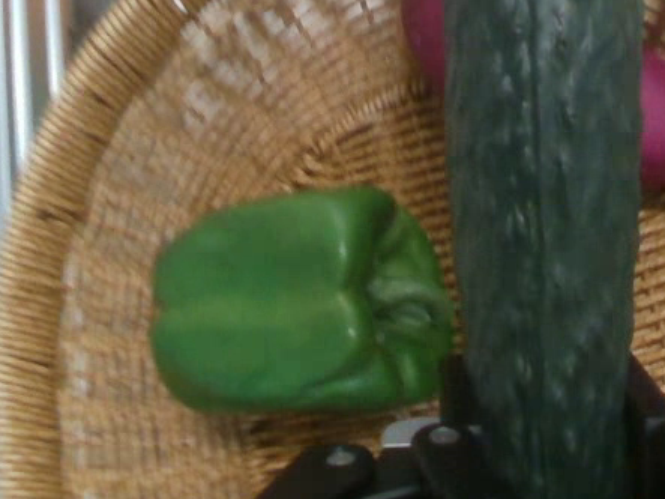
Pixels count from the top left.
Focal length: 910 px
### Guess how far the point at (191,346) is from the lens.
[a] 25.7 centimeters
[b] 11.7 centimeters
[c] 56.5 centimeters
a

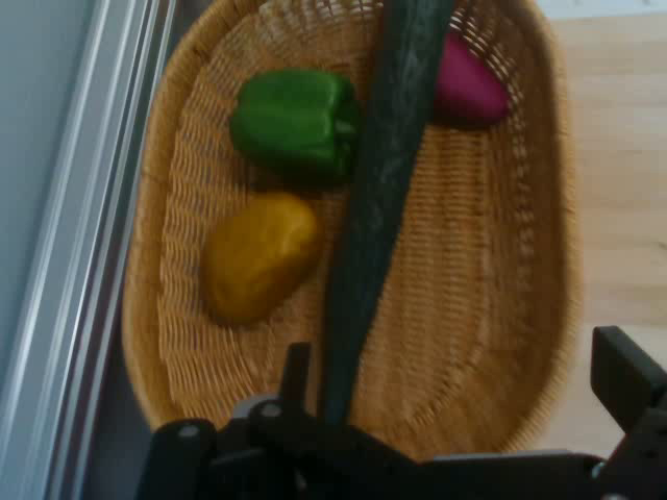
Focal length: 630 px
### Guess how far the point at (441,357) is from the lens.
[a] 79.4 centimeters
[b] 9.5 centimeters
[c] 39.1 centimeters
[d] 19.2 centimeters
c

